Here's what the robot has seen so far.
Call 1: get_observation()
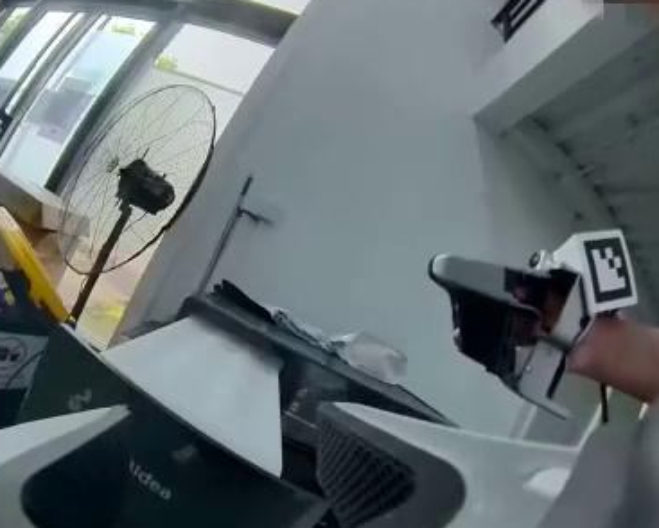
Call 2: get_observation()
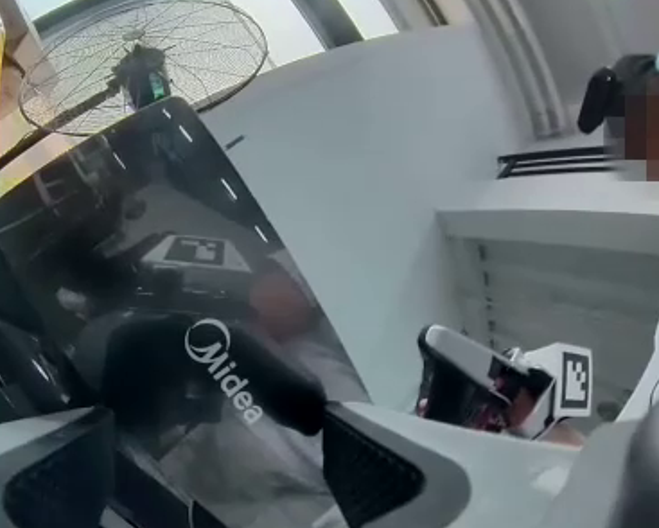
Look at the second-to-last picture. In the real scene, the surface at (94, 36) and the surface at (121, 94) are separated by 0.90 m, point to point.
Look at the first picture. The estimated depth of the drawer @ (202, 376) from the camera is 0.24 m.
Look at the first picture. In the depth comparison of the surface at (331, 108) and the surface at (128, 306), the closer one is the surface at (128, 306).
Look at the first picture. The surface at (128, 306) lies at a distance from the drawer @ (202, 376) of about 1.06 m.
